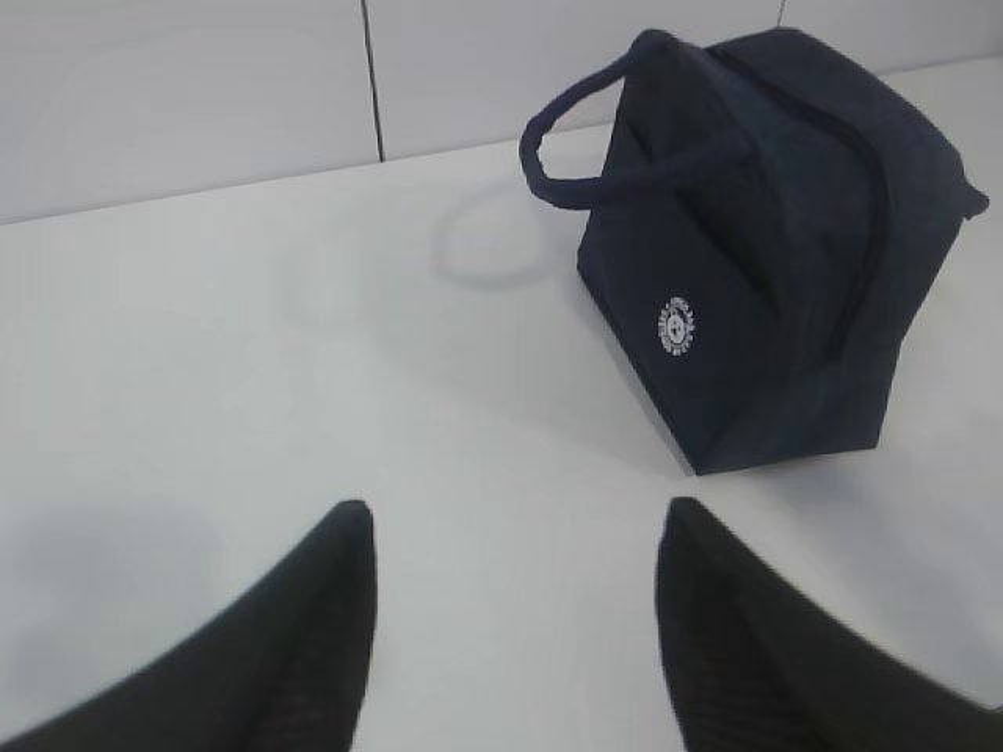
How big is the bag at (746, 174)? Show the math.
Physical size ≈ 25.8 cm
Endpoints: (664, 33), (884, 411)
Size in pixels = sqrt((884 - 664)^2 + (411 - 33)^2) = 437 px
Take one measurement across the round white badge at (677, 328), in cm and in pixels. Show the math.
Physical size ≈ 3.7 cm
Endpoints: (677, 296), (677, 354)
Size in pixels = 354 - 296 = 58 px
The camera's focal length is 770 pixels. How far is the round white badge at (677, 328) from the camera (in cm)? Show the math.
Depth = focal length * physical size / size in pixels = 770 * 3.7 / 58 = 49.1 cm
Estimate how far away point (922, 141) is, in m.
0.389
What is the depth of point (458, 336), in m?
0.568
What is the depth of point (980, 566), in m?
0.437
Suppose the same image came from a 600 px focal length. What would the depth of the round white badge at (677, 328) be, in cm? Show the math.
Depth = focal length * physical size / size in pixels = 600 * 3.7 / 58 = 38.3 cm
